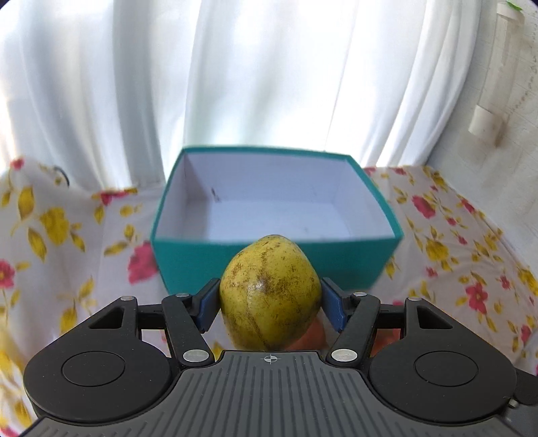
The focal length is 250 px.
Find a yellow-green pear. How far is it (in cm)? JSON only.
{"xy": [269, 289], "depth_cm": 11.3}
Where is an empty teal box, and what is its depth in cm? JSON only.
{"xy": [269, 196], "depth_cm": 46.7}
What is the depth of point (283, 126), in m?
0.494
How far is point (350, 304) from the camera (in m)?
0.100
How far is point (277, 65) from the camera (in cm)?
39.8
